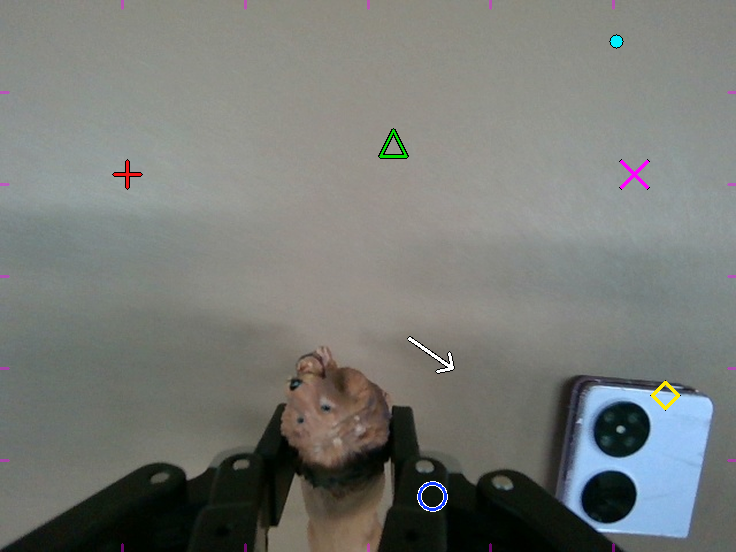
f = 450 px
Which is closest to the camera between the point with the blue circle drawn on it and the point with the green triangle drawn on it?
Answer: Of the point with the blue circle drawn on it and the point with the green triangle drawn on it, the lower depth value goes to the point with the blue circle drawn on it.
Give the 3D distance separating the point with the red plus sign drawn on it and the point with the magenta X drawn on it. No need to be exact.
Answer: The 3D distance between the point with the red plus sign drawn on it and the point with the magenta X drawn on it comes to 27 cm.
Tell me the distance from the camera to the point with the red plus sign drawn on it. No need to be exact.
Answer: Seen from the camera, the point with the red plus sign drawn on it lies at a depth of 23 cm.
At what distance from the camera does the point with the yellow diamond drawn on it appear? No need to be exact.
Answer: The image puts the point with the yellow diamond drawn on it at a depth of 24 cm.
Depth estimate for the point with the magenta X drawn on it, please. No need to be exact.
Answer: The point with the magenta X drawn on it sits 24 cm from the camera.
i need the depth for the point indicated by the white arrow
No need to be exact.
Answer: In camera coordinates, the point indicated by the white arrow has a depth of 25 cm.
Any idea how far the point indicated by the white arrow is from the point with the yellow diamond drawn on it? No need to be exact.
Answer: The point indicated by the white arrow and the point with the yellow diamond drawn on it sit about 11 cm from each other.
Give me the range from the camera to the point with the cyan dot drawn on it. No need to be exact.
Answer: The point with the cyan dot drawn on it appears at a camera distance of 23 cm.
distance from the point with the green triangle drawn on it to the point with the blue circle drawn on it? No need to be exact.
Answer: The actual distance between the point with the green triangle drawn on it and the point with the blue circle drawn on it is close to 18 cm.
